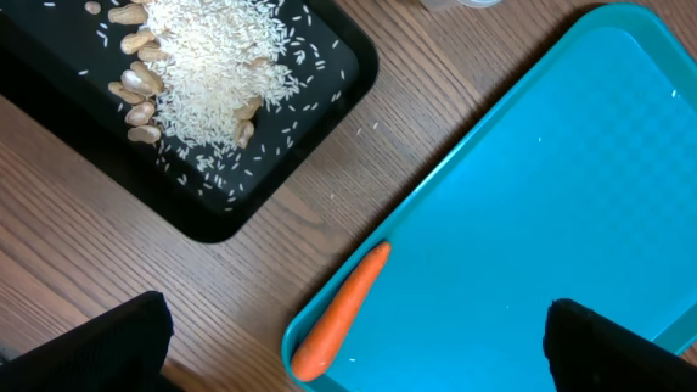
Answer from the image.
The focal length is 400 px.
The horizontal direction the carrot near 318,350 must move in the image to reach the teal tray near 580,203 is right.
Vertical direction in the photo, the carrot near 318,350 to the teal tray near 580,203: up.
